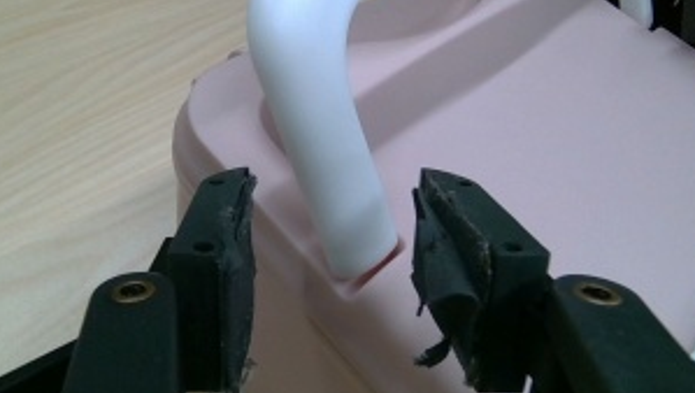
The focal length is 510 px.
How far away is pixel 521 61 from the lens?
0.213 metres

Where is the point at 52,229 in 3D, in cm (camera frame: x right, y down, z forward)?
(-15.9, 1.8, 25.6)

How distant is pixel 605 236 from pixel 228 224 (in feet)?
0.477

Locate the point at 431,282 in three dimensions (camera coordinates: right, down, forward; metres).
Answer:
(0.013, 0.014, 0.085)

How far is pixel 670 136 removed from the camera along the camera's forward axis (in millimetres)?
217

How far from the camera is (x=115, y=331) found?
0.058 meters

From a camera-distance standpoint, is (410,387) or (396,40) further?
(396,40)

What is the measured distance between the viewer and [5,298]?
230mm

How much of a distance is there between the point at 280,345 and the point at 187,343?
0.354ft

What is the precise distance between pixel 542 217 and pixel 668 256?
0.046 m

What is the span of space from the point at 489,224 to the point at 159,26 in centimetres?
35.2

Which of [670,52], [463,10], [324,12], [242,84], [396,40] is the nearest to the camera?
[324,12]

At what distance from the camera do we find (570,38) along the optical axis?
0.757 ft

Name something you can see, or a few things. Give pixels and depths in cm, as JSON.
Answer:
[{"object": "lid", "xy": [591, 117], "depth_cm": 20.9}, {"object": "handle", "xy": [312, 82], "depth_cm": 11.6}]

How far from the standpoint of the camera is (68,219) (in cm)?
26.1

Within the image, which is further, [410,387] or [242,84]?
[242,84]

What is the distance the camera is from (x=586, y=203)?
0.186 m

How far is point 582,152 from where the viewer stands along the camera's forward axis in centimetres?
19.8
